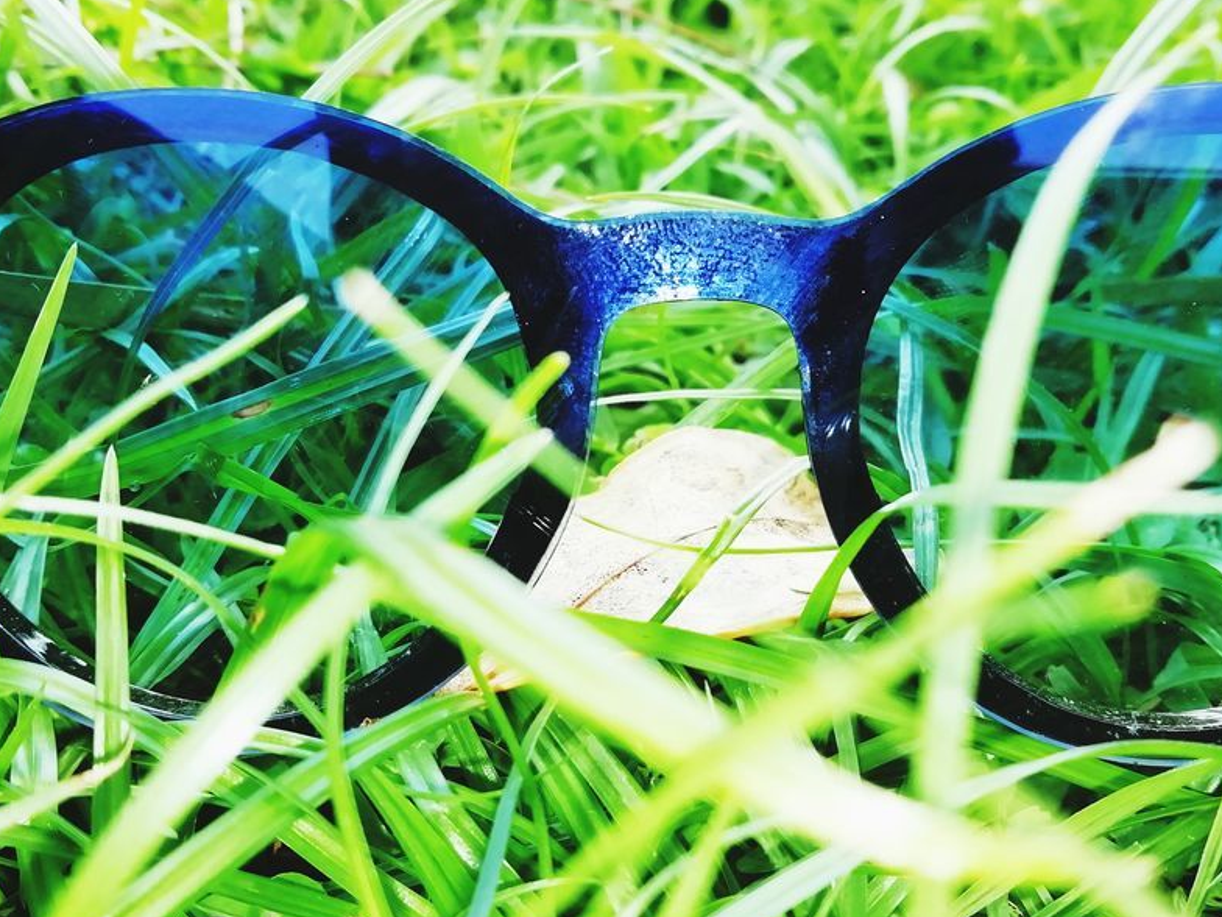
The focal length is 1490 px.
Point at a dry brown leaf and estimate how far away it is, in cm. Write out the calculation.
Position in the image: (678, 526)
Edge pixels: (446, 686), (822, 515)
Apparent size = sqrt((822 - 446)^2 + (686 - 515)^2) = 413 px
Physical size: about 3.3 cm
Depth = focal length * physical size / apparent size = 1490 * 3.3 / 413 = 11.9 cm
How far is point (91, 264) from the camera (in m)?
0.12
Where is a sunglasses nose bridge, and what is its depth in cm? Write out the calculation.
Position in the image: (695, 259)
Edge pixels: (569, 258), (819, 261)
Apparent size = sqrt((819 - 569)^2 + (261 - 258)^2) = 250 px
Physical size: about 2.0 cm
Depth = focal length * physical size / apparent size = 1490 * 2.0 / 250 = 11.9 cm
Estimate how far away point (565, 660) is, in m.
0.06
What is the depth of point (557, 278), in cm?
12.0
